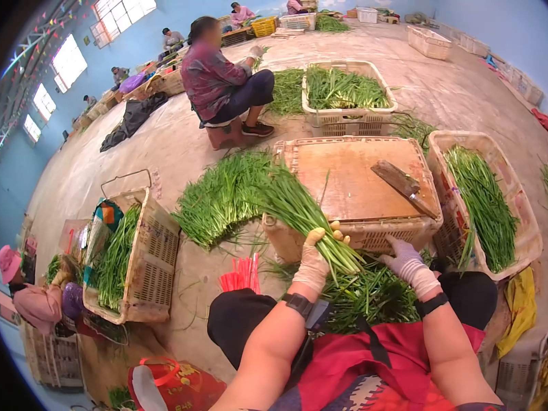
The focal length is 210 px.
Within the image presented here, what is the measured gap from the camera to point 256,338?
354mm

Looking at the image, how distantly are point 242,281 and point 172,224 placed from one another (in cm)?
52.8

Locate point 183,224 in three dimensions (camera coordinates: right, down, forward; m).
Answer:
(-0.538, 0.107, 1.168)

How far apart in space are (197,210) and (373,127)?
103.8cm

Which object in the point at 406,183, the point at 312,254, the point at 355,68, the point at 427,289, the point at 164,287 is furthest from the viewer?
the point at 355,68

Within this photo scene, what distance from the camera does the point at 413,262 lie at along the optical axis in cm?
38.1

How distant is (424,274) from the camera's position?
0.34 metres

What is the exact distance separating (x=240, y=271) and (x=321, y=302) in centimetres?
63.0

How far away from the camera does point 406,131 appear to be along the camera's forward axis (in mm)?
1180

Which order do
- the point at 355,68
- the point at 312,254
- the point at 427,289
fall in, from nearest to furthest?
the point at 427,289, the point at 312,254, the point at 355,68

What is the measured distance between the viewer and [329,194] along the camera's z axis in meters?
0.64

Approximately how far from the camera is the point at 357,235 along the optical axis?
589 millimetres

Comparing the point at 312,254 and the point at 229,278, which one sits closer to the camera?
the point at 312,254

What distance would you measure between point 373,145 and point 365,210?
273 millimetres

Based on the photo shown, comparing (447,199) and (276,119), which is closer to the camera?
(447,199)

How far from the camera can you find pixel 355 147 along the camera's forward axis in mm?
699

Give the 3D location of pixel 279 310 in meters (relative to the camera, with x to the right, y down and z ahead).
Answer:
(0.006, 0.216, 0.395)

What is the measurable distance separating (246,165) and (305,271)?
939mm

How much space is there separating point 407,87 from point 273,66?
1.50 metres

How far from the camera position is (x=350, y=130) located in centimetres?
98.3

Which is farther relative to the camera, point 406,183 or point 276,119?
point 276,119

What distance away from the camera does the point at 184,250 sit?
1.12 meters

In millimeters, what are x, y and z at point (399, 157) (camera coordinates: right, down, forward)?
(445, -175, 641)
